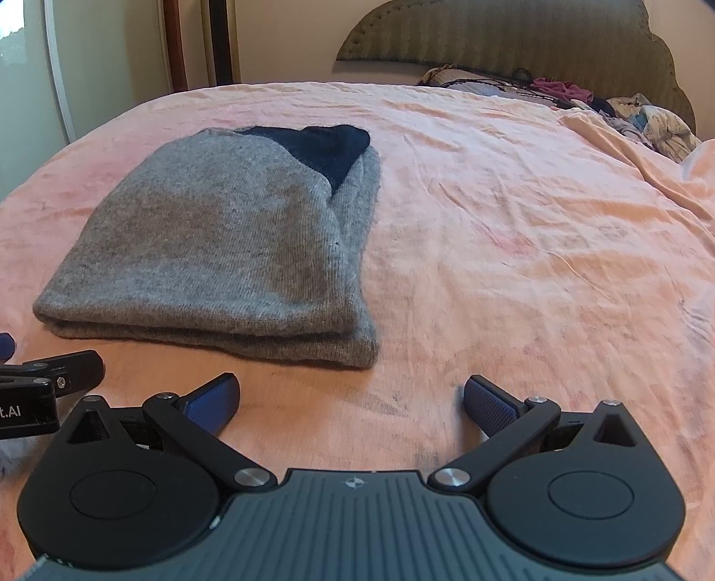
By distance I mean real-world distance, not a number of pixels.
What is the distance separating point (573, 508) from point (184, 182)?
0.254 m

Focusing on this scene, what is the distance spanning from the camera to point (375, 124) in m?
0.407

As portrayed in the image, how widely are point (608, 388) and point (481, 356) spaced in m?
0.074

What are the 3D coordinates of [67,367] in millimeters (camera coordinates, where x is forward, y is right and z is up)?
(114, -136, -35)

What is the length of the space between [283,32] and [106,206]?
1.377 meters

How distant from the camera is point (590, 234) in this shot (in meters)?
0.229

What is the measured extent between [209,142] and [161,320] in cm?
18.6

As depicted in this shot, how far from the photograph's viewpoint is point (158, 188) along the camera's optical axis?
0.201 metres

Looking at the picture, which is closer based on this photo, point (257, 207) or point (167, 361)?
point (167, 361)

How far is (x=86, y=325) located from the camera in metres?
0.151

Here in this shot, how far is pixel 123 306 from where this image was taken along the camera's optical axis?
0.144 metres

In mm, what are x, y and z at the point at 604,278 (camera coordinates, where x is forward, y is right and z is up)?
(193, 173, 9)

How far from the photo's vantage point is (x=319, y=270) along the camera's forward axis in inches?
6.04

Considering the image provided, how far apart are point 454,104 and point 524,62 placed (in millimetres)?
1054

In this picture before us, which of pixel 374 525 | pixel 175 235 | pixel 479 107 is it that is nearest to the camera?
pixel 374 525

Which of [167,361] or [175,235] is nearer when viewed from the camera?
[167,361]

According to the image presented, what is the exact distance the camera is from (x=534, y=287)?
18.9 cm

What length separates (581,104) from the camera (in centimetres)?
90.4

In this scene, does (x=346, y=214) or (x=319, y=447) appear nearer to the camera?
(x=319, y=447)

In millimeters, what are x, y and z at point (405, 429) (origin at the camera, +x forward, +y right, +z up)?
(131, 20, -57)

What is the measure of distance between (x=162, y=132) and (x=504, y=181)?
48.2 centimetres

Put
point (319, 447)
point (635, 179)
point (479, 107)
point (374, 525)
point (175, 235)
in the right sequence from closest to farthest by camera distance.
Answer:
point (374, 525), point (319, 447), point (175, 235), point (635, 179), point (479, 107)

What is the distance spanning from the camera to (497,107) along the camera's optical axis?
52.3 centimetres
